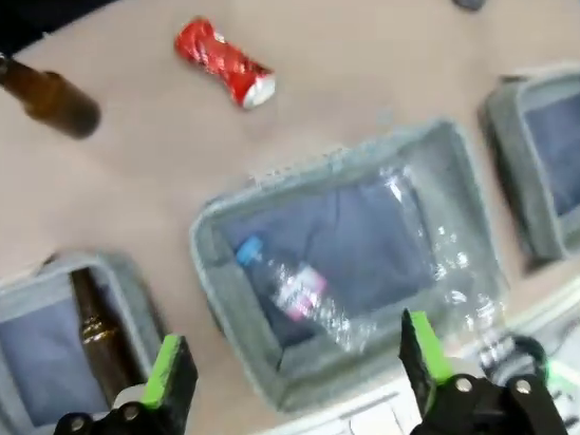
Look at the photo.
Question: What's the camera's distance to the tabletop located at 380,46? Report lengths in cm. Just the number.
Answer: 45.5

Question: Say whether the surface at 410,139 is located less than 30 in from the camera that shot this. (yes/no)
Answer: Yes.

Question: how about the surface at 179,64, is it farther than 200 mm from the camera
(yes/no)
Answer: Yes.

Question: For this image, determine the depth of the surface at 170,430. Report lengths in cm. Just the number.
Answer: 10.4

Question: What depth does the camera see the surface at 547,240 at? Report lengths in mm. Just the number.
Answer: 401

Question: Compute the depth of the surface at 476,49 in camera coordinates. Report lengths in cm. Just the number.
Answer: 46.8

